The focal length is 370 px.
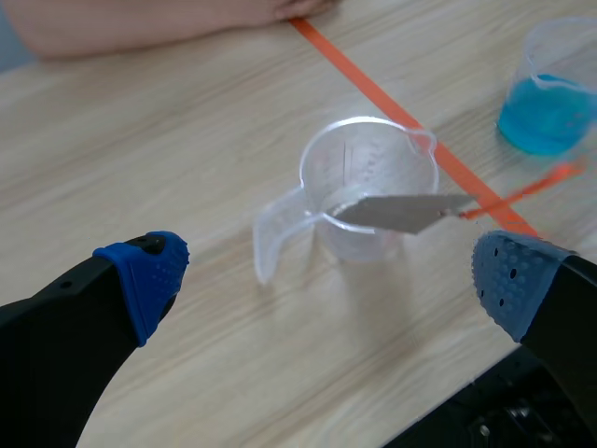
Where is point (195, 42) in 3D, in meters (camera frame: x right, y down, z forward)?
(-0.138, -0.246, 0.473)

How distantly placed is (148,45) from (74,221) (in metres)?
0.262

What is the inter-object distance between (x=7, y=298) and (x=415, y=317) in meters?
0.350

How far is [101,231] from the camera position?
13.65 inches

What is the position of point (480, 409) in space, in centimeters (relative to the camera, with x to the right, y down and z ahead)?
(21.5, 21.4, 43.5)

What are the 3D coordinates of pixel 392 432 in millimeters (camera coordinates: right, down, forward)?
(62, 138, 249)

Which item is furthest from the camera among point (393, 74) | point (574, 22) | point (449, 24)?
point (449, 24)

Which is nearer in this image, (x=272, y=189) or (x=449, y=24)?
(x=272, y=189)

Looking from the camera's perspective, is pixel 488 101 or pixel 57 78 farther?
pixel 57 78

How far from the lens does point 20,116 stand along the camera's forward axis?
434mm

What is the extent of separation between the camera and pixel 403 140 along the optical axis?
0.264 m

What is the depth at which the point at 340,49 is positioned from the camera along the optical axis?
442 millimetres

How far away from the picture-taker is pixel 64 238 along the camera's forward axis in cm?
34.6

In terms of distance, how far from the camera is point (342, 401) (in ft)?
0.854

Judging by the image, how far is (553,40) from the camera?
1.051ft

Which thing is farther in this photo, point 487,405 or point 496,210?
point 487,405

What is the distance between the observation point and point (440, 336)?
0.276 meters

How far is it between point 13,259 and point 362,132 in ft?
1.105

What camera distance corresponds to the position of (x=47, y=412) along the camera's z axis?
0.064 m

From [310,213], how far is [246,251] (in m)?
0.097

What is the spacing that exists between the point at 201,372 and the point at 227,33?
0.418 m

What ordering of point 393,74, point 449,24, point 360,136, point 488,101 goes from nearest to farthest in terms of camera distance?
1. point 360,136
2. point 488,101
3. point 393,74
4. point 449,24

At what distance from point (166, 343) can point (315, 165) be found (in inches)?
7.16
